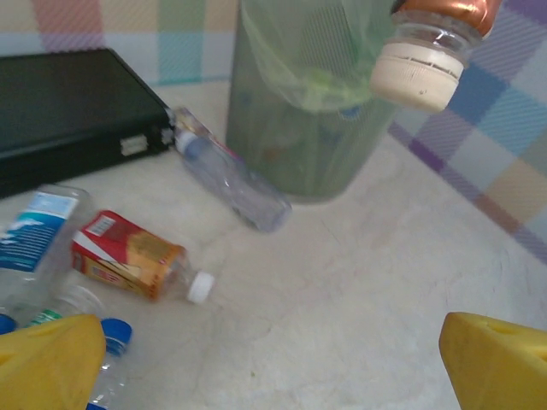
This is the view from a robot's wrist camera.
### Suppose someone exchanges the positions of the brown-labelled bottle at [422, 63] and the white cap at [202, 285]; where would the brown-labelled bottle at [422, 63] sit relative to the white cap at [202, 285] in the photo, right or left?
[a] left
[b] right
[a]

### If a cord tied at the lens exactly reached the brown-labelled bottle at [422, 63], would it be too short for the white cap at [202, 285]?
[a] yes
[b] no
[a]

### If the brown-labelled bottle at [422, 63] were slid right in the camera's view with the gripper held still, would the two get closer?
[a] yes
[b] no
[b]

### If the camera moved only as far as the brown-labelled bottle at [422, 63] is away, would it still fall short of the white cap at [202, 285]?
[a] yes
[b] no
[a]

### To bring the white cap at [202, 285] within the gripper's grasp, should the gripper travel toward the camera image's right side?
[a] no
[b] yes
[a]

